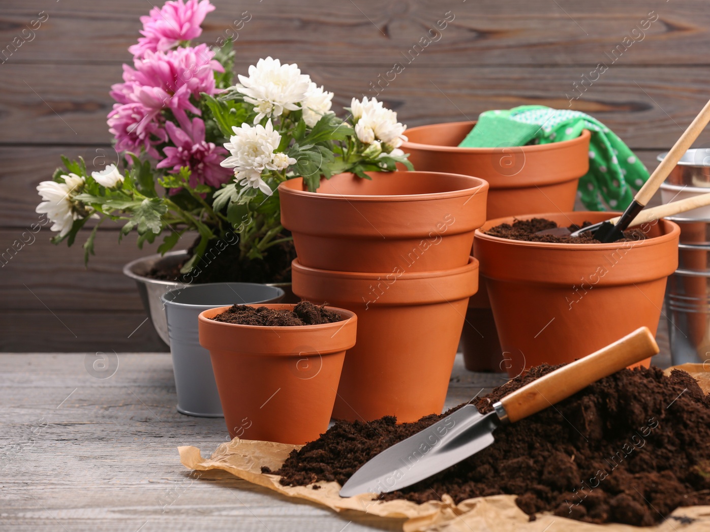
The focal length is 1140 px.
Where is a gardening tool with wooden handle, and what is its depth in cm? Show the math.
Pixel: (481, 427)
Edges: (341, 495), (654, 339)
Size in the image = √((654 − 341)² + (495 − 339)²) = 350 px
Real size ≈ 23.4 cm
Depth = focal length × real size ÷ size in the image = 1140 × 23.4 ÷ 350 = 76.2 cm
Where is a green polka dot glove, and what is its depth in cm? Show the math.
Pixel: (567, 126)
Edges: (485, 112), (642, 183)
Size in the image = √((642 − 485)² + (183 − 112)²) = 172 px
Real size ≈ 15.8 cm
Depth = focal length × real size ÷ size in the image = 1140 × 15.8 ÷ 172 = 104.7 cm
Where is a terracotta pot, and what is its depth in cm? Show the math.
Pixel: (506, 197)
Edges: (485, 370), (504, 148)
Size in the image = √((504 − 485)² + (370 − 148)²) = 223 px
Real size ≈ 19.3 cm
Depth = focal length × real size ÷ size in the image = 1140 × 19.3 ÷ 223 = 98.7 cm
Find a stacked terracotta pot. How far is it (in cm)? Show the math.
Pixel: (389, 279)
Edges: (379, 174), (403, 420)
Size in the image = √((403 − 379)² + (420 − 174)²) = 247 px
Real size ≈ 18.8 cm
Depth = focal length × real size ÷ size in the image = 1140 × 18.8 ÷ 247 = 86.8 cm
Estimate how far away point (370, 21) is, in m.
1.18
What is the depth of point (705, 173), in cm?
99.0
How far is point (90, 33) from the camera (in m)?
1.19
